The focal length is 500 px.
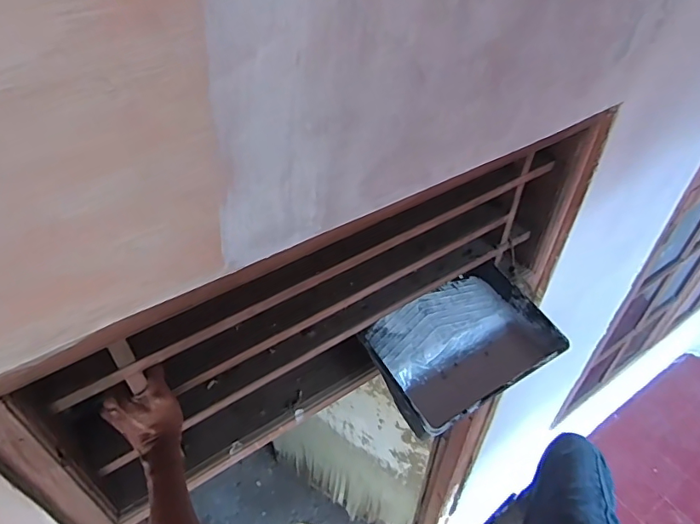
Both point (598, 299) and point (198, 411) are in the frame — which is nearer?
point (198, 411)

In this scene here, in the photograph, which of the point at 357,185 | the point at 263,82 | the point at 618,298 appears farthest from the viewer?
the point at 618,298

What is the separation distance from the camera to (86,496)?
540mm

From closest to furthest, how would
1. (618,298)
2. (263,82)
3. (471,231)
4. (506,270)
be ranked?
(263,82), (471,231), (506,270), (618,298)

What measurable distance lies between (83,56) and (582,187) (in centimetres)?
72.5

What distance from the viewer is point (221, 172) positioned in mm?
376

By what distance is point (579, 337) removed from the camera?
1658 millimetres

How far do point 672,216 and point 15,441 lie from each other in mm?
1374

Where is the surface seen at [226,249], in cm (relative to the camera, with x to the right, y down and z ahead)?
(-10.3, -1.0, 42.2)

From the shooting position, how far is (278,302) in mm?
584

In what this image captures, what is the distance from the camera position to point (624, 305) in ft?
4.866

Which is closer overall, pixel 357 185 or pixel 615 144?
pixel 357 185

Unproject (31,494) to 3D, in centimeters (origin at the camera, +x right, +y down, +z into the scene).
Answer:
(-29.9, 21.9, 47.5)

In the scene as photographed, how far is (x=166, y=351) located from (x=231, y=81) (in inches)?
11.91

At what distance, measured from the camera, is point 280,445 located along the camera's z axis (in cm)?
247.7

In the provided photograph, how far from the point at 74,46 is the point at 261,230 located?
0.198 meters

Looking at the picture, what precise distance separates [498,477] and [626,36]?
6.064 ft

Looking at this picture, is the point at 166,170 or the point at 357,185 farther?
the point at 357,185

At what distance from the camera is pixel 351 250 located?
61.0cm

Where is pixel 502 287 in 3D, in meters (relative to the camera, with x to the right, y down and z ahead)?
(0.253, 0.043, 0.834)

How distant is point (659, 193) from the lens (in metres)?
1.200

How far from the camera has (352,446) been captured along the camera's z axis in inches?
74.44

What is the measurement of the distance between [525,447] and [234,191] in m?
1.946
